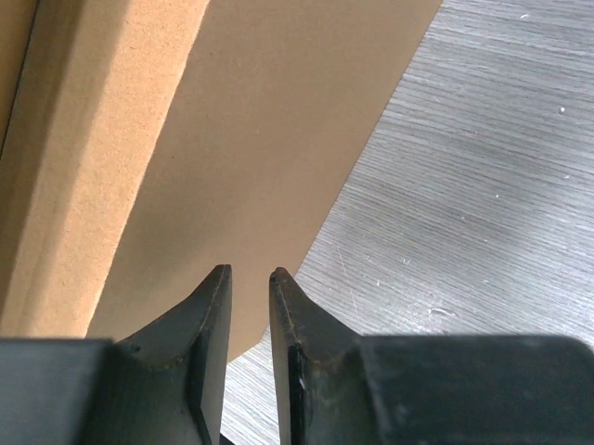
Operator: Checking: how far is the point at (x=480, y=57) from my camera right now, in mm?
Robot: 236 mm
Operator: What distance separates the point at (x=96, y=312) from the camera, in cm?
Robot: 11.8 cm
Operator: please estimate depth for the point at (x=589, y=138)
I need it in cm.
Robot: 22.1 cm
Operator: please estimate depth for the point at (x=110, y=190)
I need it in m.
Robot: 0.109 m
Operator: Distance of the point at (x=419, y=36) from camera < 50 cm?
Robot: yes
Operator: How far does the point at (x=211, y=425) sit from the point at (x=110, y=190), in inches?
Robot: 2.7 in
